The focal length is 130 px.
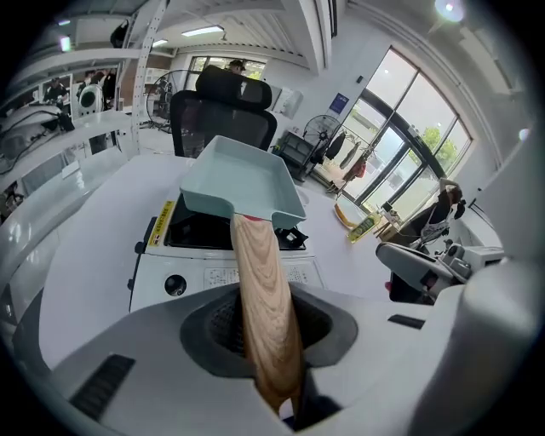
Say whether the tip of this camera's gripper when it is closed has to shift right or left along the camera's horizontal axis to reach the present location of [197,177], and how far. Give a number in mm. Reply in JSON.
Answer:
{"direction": "left", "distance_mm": 99}

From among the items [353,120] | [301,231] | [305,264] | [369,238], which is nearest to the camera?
[305,264]

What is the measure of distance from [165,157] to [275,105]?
325.6 centimetres

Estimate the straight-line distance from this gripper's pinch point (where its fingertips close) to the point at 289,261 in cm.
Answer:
7.7

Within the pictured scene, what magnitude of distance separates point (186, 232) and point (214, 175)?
85mm

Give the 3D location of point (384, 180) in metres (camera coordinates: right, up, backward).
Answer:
(3.290, 1.145, -2.971)

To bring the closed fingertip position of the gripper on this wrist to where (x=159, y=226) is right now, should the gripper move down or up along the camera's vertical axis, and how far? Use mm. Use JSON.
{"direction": "up", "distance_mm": 44}

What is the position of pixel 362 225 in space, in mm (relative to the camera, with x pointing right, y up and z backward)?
(341, -24, -428)

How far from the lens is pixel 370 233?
622 mm

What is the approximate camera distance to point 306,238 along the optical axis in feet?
0.711

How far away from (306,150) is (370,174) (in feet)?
6.658

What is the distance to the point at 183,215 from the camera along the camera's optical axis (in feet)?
0.523

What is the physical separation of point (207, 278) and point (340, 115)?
3766mm

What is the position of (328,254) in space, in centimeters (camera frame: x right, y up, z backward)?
(16.5, -10.4, -35.3)

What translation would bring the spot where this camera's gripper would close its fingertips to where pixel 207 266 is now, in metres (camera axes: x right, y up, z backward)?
(-0.081, -0.001, -0.021)

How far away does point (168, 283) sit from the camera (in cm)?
10.2

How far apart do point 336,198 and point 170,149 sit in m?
3.972

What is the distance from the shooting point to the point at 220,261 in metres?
0.142

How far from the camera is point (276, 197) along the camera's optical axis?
18.7 centimetres

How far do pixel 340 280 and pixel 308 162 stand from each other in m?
3.447

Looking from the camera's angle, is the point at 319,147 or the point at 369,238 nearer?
the point at 369,238

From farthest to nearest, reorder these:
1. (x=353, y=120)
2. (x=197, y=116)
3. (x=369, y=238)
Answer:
(x=353, y=120), (x=369, y=238), (x=197, y=116)

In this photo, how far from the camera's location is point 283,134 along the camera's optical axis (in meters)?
2.735

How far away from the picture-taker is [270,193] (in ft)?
0.624

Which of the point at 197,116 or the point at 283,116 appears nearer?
the point at 197,116

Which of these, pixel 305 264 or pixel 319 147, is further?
pixel 319 147

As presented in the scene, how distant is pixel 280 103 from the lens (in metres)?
2.368
